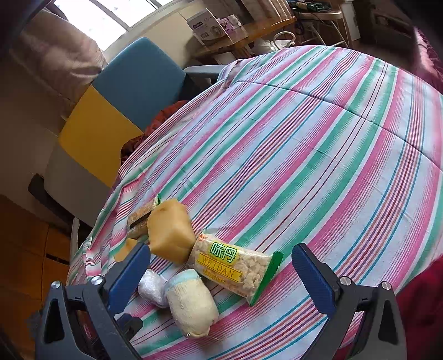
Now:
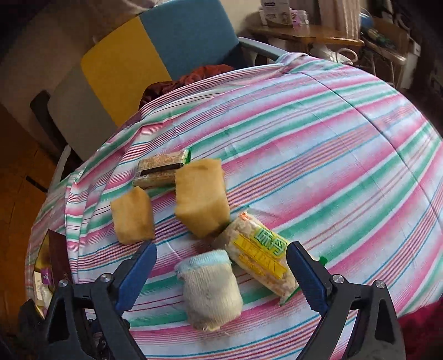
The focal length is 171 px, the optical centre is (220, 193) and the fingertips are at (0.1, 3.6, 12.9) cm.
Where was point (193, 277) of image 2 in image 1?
[171, 295]
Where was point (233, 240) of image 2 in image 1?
[196, 259]
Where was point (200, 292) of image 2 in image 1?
[177, 305]
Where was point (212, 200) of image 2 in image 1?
[170, 233]
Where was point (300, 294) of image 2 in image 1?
[269, 291]
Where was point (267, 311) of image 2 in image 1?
[244, 313]
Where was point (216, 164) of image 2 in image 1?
[172, 202]
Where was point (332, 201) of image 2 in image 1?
[280, 195]
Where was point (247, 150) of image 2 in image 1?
[200, 179]
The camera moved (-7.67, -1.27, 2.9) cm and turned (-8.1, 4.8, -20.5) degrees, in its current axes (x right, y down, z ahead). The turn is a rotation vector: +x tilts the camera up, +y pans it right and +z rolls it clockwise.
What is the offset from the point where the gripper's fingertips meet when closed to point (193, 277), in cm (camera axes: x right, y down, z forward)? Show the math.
Match in image 1: (171, 295)
Lens distortion: too large to triangulate
Estimated depth ≈ 13.7 cm
Right of the camera ≈ -2.5 cm
Down from the camera ≈ 7.5 cm
From the fingertips = (right, down, depth) − fingertips = (-2.5, 7.5, 13.7) − (0.1, 3.6, 12.9) = (-2.6, 3.9, 0.8) cm
Is that point where the fingertips would close? no
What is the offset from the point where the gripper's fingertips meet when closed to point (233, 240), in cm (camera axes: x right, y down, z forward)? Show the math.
Match in image 1: (196, 259)
Lens distortion: small
Corrected for the turn = (196, 259) rotated by (8.1, -4.8, 20.5) degrees = (166, 219)
Disparity in x = 166 − 233 = -67 px
Pixels from centre = 166 − 220 = -54 px
Depth = (focal length × move right − pixels from centre × move ahead) ÷ disparity = (171 × (-7.67) − (-54) × 2.9) ÷ (-67) = (-1311.57 − (-156.6)) ÷ (-67) = -1154.97 ÷ (-67) = 17.2 cm
Right of the camera ≈ 1.3 cm
Down from the camera ≈ 4.9 cm
From the fingertips = (right, down, depth) − fingertips = (1.3, 4.9, 17.2) − (0.1, 3.6, 12.9) = (1.2, 1.3, 4.3) cm
Is that point where the fingertips would close? no
